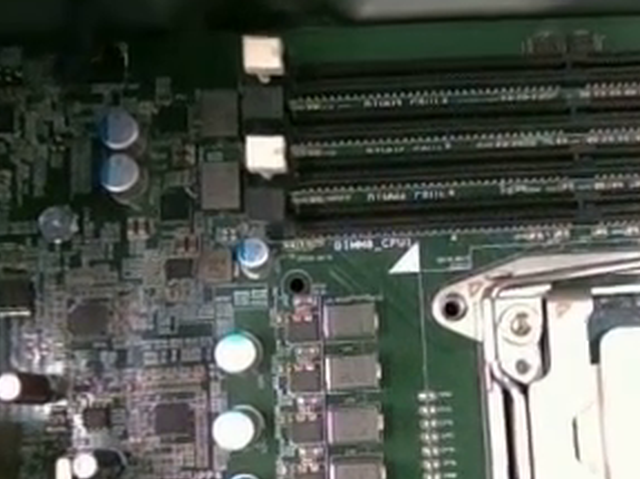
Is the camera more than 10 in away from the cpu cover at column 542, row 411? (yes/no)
no
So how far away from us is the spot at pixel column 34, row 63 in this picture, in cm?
19.9
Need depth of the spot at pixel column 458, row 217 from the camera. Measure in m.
0.184
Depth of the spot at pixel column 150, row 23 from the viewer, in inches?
7.6
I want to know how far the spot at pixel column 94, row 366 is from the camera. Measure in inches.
7.3
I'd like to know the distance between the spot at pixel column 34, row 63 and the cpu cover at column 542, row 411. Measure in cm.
13.1
